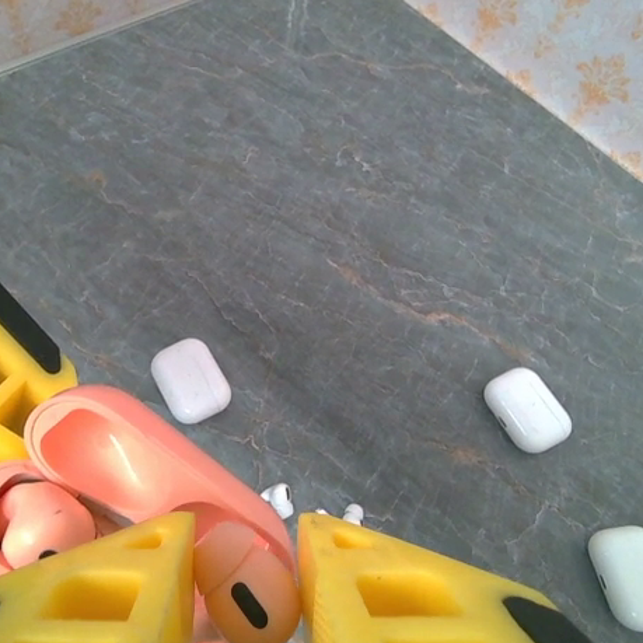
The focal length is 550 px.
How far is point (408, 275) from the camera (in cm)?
45.8
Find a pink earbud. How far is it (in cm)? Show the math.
Pixel: (245, 600)
Edges: (212, 620), (278, 557)
Apparent size = √((278 - 212)² + (620 - 557)²) = 91 px
Physical size ≈ 1.4 cm
Depth = focal length × physical size / apparent size = 550 × 1.4 / 91 = 8.5 cm
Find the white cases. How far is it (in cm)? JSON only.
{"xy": [191, 380], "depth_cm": 38.2}
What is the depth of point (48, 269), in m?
0.44
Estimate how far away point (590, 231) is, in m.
0.49
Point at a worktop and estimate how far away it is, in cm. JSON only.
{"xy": [383, 210], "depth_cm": 48.9}
